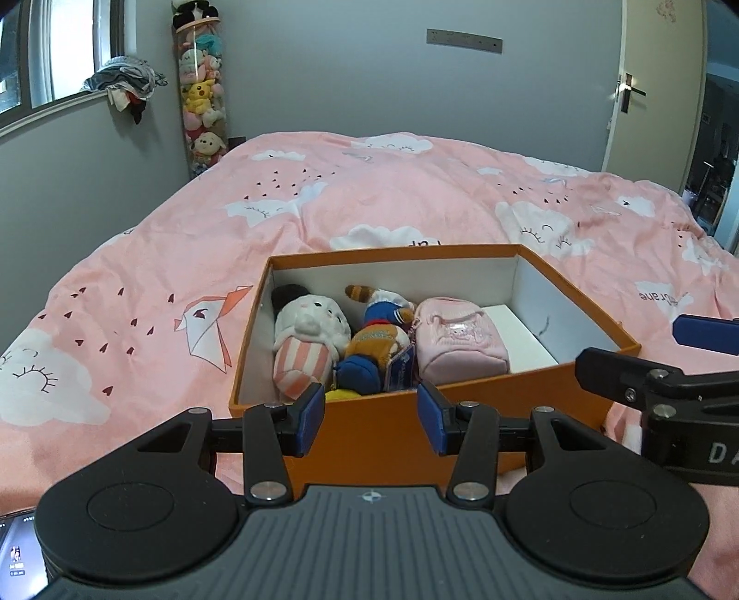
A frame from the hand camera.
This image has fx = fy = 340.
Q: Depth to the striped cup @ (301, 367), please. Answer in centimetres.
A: 29.1 cm.
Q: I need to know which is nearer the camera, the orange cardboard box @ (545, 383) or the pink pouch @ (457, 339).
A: The orange cardboard box.
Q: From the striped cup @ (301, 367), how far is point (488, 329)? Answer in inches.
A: 7.4 in.
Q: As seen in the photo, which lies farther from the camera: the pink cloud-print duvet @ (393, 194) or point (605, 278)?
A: The pink cloud-print duvet @ (393, 194).
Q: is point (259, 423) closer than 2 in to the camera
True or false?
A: False.
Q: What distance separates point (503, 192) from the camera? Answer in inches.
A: 24.2 in.
